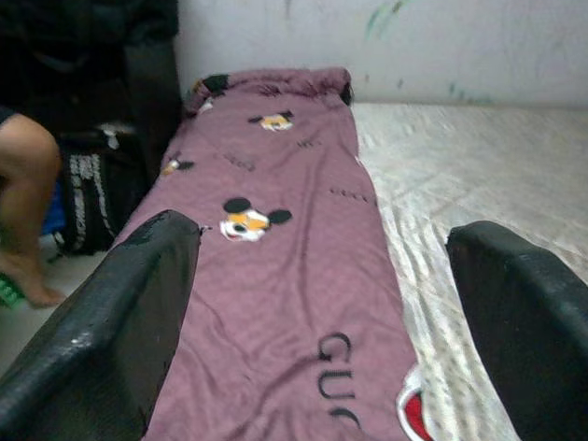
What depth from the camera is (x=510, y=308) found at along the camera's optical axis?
2.95 inches

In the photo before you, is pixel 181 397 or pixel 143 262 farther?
pixel 181 397

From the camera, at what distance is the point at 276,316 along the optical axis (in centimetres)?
51.1

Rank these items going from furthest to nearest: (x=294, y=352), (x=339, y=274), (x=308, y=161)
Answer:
(x=308, y=161)
(x=339, y=274)
(x=294, y=352)

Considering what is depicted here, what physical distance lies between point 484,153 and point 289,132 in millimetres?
515

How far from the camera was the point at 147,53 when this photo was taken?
3.462 feet

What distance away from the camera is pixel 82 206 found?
1.121m

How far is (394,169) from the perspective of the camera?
91.5cm

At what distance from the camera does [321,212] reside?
2.330 ft

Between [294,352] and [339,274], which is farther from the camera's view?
[339,274]

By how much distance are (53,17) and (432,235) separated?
947mm

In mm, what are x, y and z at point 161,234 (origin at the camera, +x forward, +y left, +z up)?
(80, 28, -3)

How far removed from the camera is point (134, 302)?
0.062m

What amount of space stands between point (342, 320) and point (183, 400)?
210 millimetres

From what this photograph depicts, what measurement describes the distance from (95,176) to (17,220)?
0.270 metres

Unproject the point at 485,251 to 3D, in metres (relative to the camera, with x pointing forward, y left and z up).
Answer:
(0.084, -0.042, -0.007)

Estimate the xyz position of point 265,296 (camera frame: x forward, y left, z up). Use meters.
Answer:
(0.544, 0.041, -0.109)

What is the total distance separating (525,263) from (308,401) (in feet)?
1.281

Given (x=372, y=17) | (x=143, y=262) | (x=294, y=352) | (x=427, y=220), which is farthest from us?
(x=372, y=17)

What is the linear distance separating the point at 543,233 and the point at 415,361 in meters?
0.444

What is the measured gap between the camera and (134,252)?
72mm

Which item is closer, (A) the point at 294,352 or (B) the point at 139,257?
(B) the point at 139,257

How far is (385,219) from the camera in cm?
74.7
